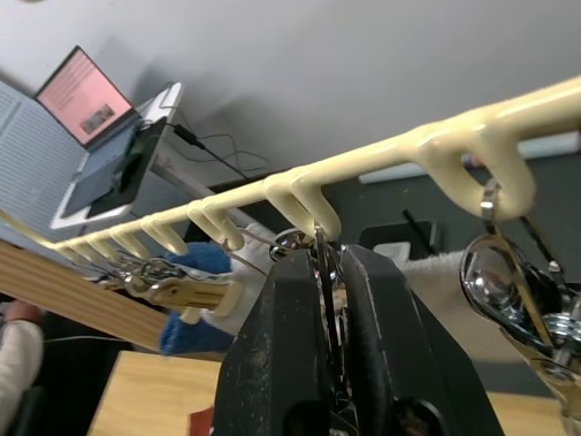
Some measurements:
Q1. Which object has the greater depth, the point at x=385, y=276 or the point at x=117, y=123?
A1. The point at x=117, y=123.

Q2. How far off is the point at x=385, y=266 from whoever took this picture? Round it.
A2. Roughly 8 cm.

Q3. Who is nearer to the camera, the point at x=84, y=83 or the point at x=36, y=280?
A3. The point at x=36, y=280.

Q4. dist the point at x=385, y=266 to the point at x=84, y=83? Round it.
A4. Roughly 129 cm.

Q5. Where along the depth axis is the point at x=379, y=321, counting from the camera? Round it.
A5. Roughly 7 cm.

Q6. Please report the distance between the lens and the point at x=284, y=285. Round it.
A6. Roughly 8 cm.

